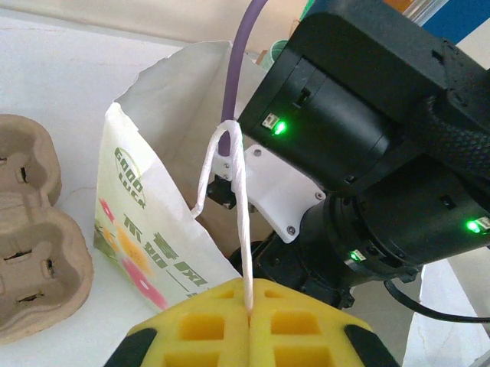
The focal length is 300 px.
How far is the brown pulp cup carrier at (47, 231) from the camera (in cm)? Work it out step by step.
True size ≈ 19.1 cm
Edge pixels: (47, 131), (47, 328)
Apparent size = 328 − 131 = 197 px
Depth = focal length × true size ÷ apparent size = 300 × 19.1 ÷ 197 = 29.1 cm
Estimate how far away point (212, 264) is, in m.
0.16
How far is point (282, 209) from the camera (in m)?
0.20
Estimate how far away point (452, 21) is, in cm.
68.3
